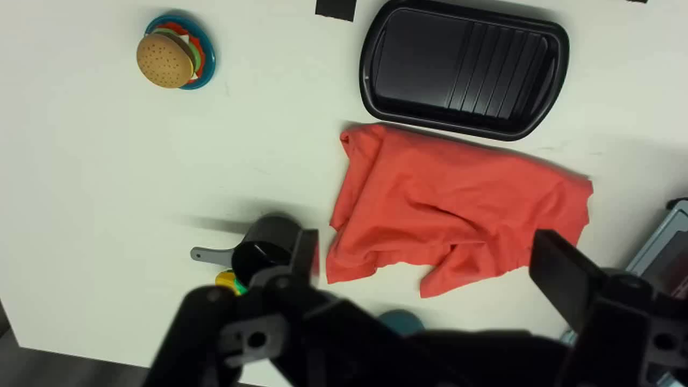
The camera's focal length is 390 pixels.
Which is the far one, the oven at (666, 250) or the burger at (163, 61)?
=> It would be the oven.
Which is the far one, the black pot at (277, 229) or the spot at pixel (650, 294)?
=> It would be the black pot at (277, 229).
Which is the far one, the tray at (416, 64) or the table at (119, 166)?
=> It would be the table.
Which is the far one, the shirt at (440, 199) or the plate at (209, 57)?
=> It would be the shirt.
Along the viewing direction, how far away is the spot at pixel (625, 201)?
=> 60.2 cm.
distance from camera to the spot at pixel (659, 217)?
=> Roughly 61.0 cm from the viewpoint.
